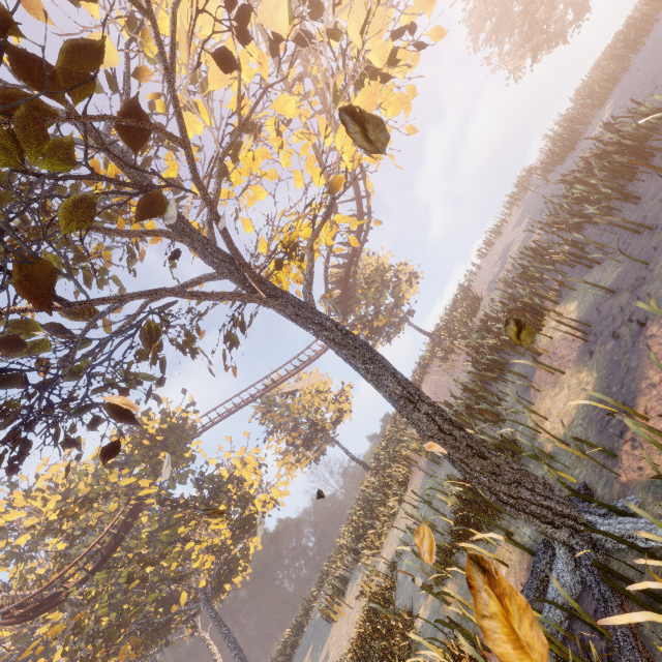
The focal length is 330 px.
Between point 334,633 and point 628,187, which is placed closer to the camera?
point 628,187

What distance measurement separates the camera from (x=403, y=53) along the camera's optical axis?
6273 millimetres

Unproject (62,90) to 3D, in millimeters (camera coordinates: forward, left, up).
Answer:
(2479, 2010, 1801)

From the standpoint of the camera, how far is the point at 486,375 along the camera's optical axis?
12.4 m

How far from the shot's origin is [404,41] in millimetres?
6215

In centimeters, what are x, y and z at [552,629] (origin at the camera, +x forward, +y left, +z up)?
(390, -262, -352)

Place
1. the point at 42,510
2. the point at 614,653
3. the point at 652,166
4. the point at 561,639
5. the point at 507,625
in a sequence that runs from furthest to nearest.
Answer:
1. the point at 42,510
2. the point at 652,166
3. the point at 561,639
4. the point at 614,653
5. the point at 507,625

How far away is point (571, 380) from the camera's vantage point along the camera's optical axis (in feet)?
23.5

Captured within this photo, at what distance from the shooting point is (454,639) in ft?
19.3

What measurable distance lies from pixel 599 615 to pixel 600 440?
2492 millimetres

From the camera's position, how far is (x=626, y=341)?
599cm

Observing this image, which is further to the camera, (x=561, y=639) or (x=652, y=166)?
(x=652, y=166)

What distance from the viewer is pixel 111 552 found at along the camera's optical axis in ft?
65.1

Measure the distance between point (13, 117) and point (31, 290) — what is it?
127 centimetres

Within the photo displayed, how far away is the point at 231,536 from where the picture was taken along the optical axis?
20484mm

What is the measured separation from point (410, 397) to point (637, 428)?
2405 millimetres

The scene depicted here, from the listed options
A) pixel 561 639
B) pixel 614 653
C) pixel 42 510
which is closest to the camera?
pixel 614 653

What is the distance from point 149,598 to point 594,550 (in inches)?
910

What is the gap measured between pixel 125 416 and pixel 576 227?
14.1 metres

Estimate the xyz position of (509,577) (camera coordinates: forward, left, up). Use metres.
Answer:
(5.75, -3.10, -4.29)

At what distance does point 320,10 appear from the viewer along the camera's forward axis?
14.8 feet

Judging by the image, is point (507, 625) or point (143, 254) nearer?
point (507, 625)

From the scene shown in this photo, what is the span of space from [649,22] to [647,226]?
855 inches
